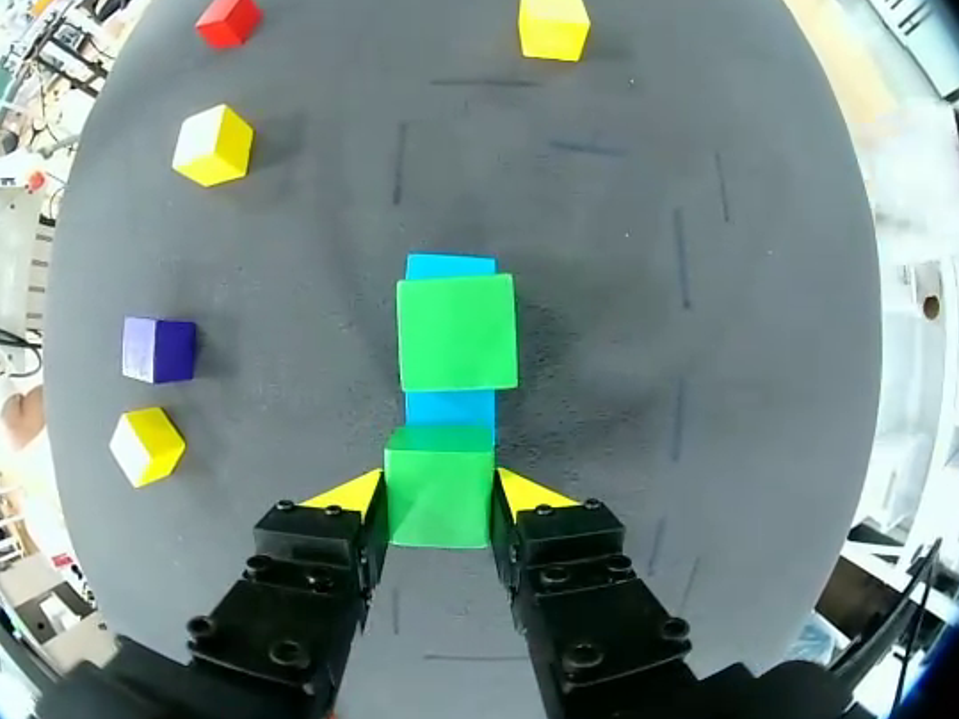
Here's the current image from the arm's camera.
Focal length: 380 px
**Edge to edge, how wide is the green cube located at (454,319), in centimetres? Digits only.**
2.9

